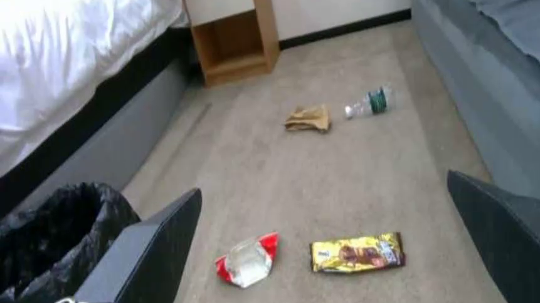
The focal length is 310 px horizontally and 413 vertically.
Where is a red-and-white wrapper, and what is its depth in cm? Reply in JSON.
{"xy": [248, 260], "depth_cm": 71.4}
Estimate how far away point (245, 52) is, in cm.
188.9
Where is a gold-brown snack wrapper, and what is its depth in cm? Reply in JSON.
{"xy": [357, 253], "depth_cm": 68.3}
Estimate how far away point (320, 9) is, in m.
1.893
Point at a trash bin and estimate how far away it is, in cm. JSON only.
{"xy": [51, 238], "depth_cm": 61.7}
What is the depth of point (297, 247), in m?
0.758
